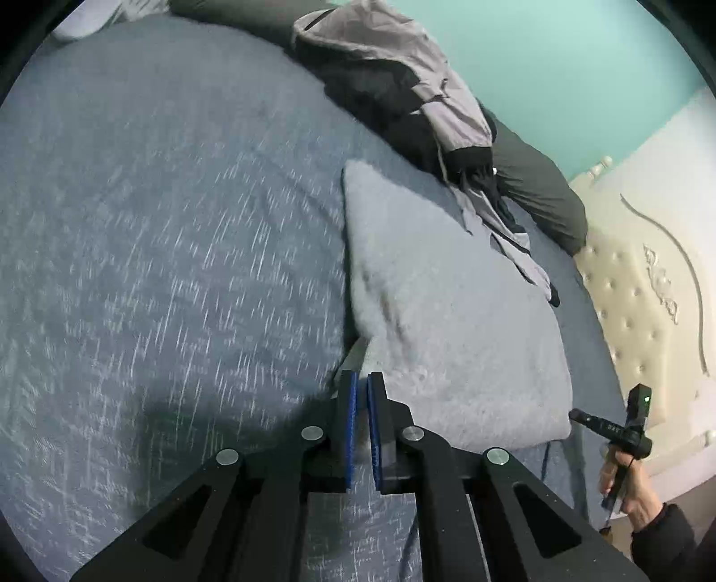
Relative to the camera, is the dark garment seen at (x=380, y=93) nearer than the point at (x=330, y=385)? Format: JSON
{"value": false}
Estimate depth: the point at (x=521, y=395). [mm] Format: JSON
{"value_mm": 249}
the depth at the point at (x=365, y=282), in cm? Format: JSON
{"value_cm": 20.3}
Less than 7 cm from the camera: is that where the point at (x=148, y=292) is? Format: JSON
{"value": false}
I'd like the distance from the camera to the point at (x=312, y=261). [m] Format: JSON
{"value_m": 0.205}
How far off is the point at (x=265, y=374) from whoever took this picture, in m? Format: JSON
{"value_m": 0.150}
